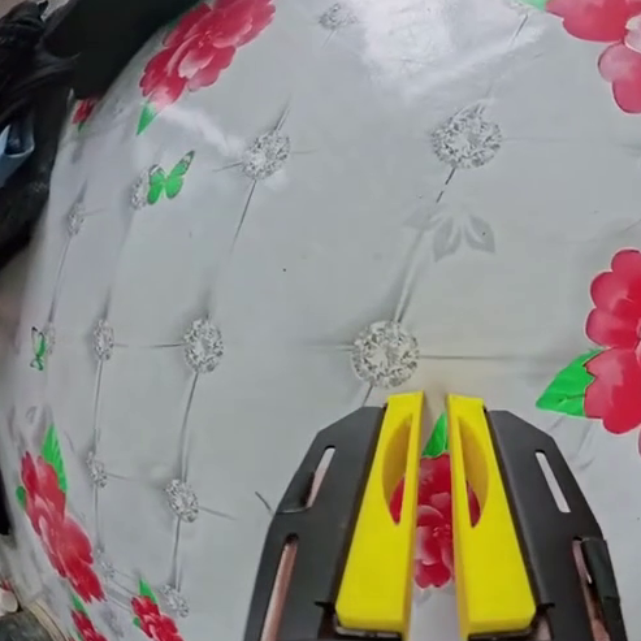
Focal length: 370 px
The camera's distance to the spot at pixel (515, 401) comes out to 12.5 centimetres.
The picture puts the spot at pixel (384, 579) at a depth of 5.8 centimetres.
Of the spot at pixel (502, 397) and the spot at pixel (376, 585), the one nearer the lens is the spot at pixel (376, 585).
The distance between the lens and the spot at pixel (555, 570) is 4.8 centimetres.
The spot at pixel (272, 567) lies at roughly 6.6 centimetres from the camera.
The range from the camera to the spot at pixel (345, 512) is 7.5 centimetres.
